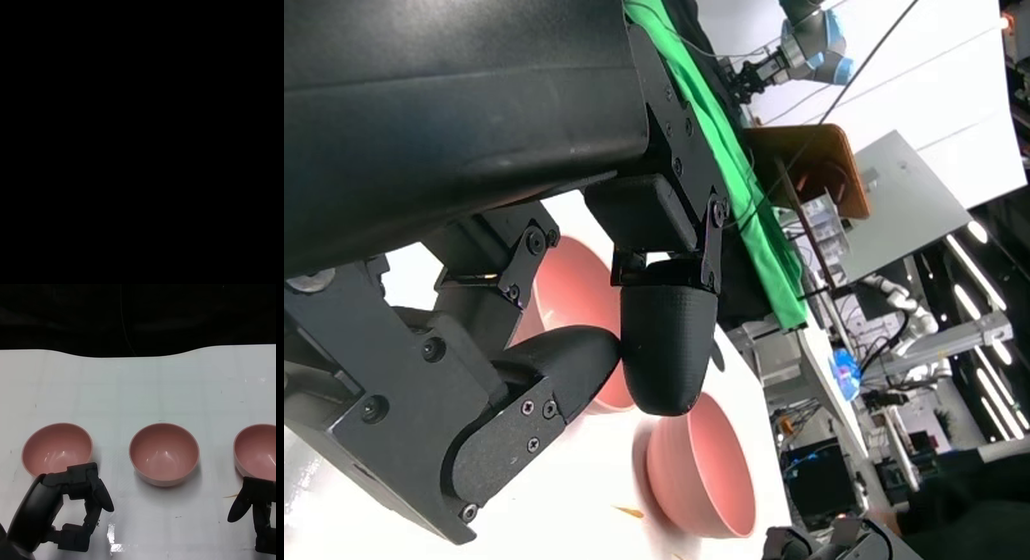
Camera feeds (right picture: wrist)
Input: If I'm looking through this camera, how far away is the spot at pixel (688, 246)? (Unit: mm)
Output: 133 mm
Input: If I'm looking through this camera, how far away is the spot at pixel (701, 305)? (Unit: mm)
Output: 137 mm
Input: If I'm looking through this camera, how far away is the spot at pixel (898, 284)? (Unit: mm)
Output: 2691 mm
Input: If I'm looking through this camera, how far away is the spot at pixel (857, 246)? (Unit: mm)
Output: 1566 mm
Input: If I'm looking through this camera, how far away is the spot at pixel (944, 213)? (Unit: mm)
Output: 1446 mm
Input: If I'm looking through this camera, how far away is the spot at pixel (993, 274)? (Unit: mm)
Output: 4557 mm
